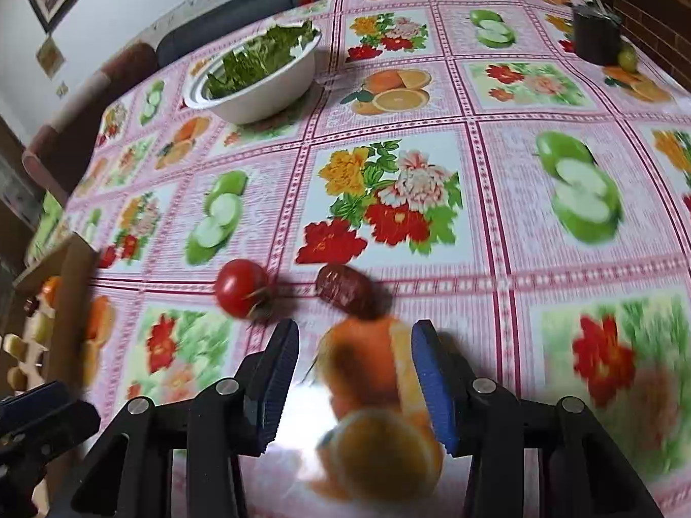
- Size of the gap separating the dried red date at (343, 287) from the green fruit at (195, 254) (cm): 9.3
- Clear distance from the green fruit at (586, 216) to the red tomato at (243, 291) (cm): 15.2
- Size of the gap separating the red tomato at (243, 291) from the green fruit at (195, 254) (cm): 5.3
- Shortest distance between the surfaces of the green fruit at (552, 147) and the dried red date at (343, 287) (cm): 12.4
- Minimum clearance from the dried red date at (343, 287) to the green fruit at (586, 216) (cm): 10.5
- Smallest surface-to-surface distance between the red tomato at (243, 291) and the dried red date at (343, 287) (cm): 2.2
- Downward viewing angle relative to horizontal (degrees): 55
